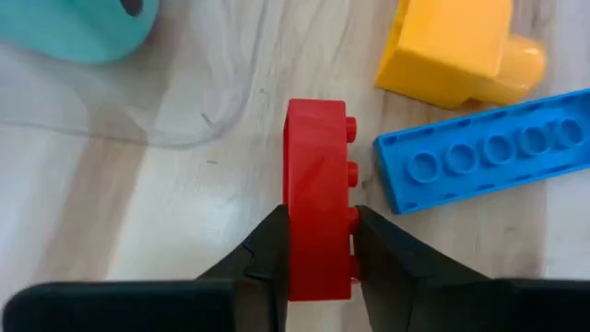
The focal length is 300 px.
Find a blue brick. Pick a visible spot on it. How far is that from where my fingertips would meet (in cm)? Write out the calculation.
Where the fingertips would meet: at (324, 221), depth ≈ 11.0 cm
Blue brick: at (459, 158), depth ≈ 11.5 cm
Ahead = object depth - fingertip depth = 11.5 - 11.0 = 0.5 cm
Right of the fingertips ≈ 5.3 cm
Down from the fingertips ≈ -2.3 cm
Total distance = √(ahead² + right² + down²) = √(0.5² + 5.3² + (-2.3)²) = 5.8 cm
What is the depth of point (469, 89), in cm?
11.3
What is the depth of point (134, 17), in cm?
12.0
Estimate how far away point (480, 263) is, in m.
0.119
